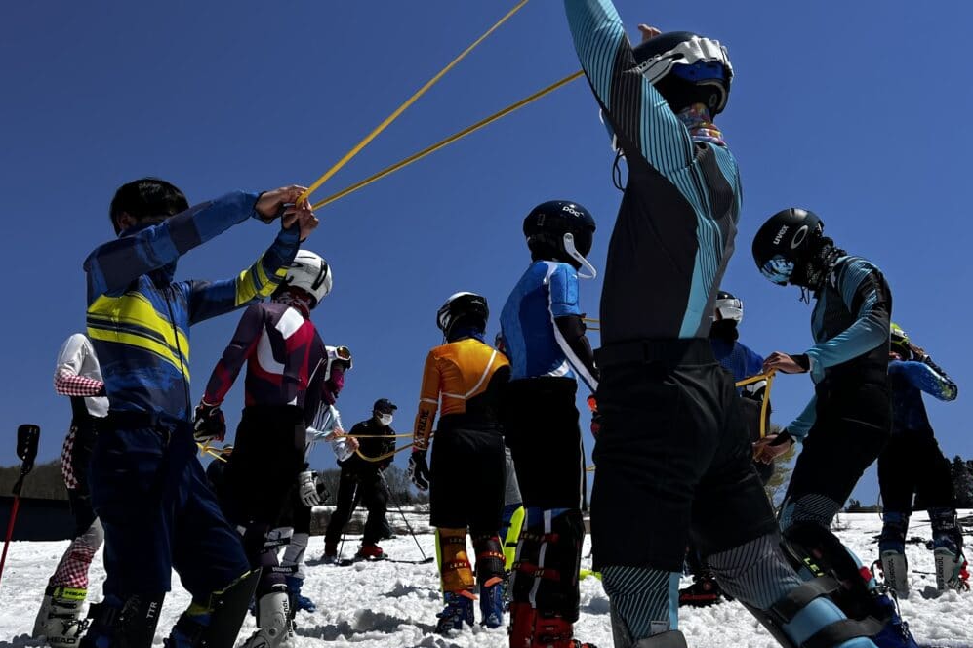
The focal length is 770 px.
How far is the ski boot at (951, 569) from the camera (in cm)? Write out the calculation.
Edge pixels: (946, 547), (946, 591)
Real span ≈ 36.1 cm
Span in the image = 591 - 547 = 44 px
Distance = focal length * real span / span in the image = 770 * 36.1 / 44 = 631.8 cm
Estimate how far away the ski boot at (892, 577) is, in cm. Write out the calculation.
Edge pixels: (894, 550), (898, 599)
Real span ≈ 38.5 cm
Span in the image = sqrt((898 - 894)^2 + (599 - 550)^2) = 49 px
Distance = focal length * real span / span in the image = 770 * 38.5 / 49 = 605.0 cm
